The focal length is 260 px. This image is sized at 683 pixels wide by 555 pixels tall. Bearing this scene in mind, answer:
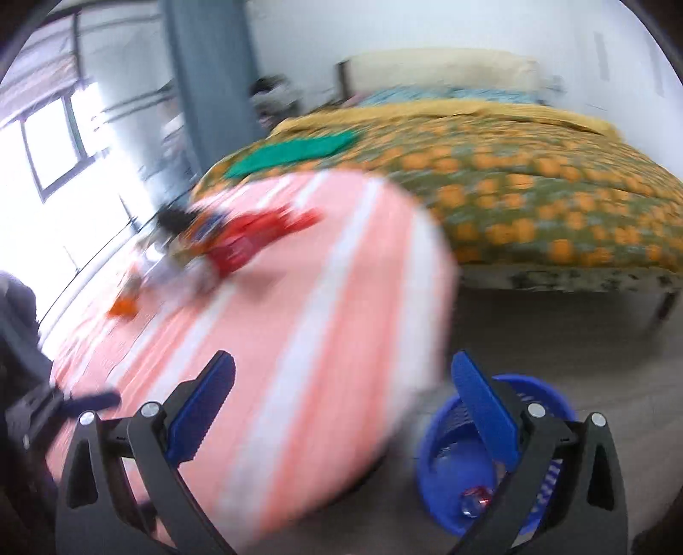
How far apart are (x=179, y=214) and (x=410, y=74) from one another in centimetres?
216.6

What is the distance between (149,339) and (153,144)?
3.245 m

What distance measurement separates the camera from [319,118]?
105.1cm

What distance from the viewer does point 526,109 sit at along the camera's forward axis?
2.558 feet

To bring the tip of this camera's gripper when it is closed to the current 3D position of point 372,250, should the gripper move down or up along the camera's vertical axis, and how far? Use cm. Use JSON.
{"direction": "up", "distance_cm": 6.9}

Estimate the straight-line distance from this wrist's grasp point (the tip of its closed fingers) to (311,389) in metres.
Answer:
0.051

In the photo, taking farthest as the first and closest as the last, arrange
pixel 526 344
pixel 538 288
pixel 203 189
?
1. pixel 203 189
2. pixel 526 344
3. pixel 538 288

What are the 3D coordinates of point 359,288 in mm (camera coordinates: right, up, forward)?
(16, -5, 225)

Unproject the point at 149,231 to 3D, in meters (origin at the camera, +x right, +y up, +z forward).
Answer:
(-0.372, 0.101, 0.404)

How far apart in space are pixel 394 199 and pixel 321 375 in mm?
266

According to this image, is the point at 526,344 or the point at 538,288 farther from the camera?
the point at 526,344

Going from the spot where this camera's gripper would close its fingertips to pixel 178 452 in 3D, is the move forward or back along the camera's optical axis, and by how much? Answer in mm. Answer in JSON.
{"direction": "back", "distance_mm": 75}

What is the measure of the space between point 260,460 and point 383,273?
7.11 inches

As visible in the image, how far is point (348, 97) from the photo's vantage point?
1904 mm

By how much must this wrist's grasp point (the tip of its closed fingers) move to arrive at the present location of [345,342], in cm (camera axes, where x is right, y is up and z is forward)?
(0.3, -0.6, 5.6)

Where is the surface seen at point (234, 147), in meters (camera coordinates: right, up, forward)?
(-0.798, 1.011, 1.655)

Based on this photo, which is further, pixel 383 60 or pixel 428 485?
pixel 383 60

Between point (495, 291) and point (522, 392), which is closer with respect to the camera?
point (522, 392)

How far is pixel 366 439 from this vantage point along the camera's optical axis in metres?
0.131

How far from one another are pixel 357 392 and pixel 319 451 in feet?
0.145

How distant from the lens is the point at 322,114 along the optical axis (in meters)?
1.056

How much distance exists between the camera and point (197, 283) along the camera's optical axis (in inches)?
9.59

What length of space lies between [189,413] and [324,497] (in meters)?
0.095

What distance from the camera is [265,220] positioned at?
12.12 inches

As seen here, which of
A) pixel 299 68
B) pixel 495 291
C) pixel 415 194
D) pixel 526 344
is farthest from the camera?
pixel 299 68

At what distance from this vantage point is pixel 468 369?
0.303 feet

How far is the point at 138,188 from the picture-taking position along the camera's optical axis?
7.361 feet
